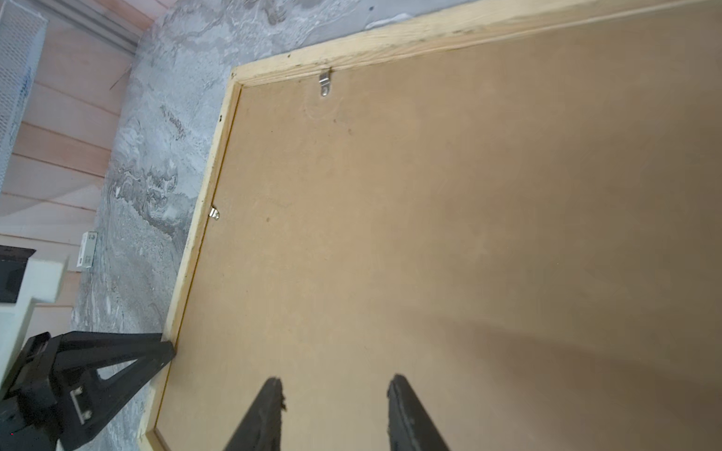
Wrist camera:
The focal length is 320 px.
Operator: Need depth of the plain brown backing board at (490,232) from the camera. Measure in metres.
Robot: roughly 0.142 metres
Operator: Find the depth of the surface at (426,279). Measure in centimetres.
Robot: roughly 15.5 centimetres
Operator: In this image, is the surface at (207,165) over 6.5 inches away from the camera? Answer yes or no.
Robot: yes
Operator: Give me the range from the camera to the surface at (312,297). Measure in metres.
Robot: roughly 0.194 metres
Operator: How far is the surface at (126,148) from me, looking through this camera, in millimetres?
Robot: roughly 502 millimetres
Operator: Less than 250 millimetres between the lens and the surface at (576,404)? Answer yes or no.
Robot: yes
